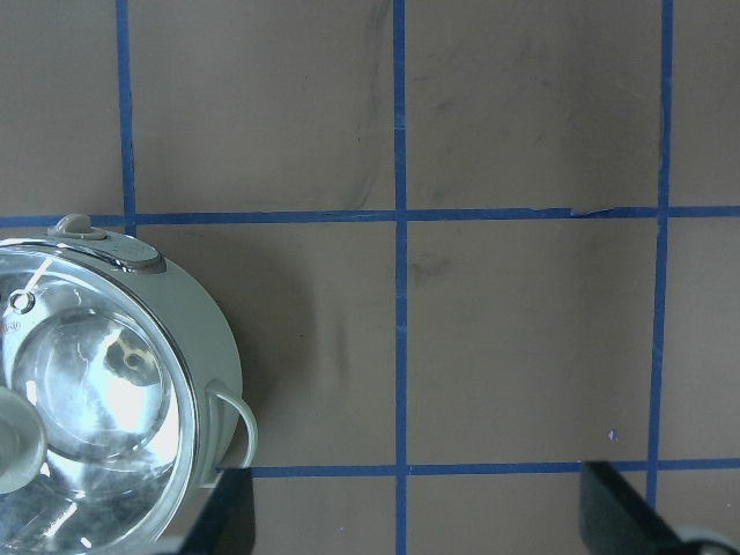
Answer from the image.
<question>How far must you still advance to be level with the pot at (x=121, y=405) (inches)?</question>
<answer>10.8 in.</answer>
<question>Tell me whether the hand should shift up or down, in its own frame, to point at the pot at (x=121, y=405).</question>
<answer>Down.</answer>
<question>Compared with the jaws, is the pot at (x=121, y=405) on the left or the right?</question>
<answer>Left.</answer>
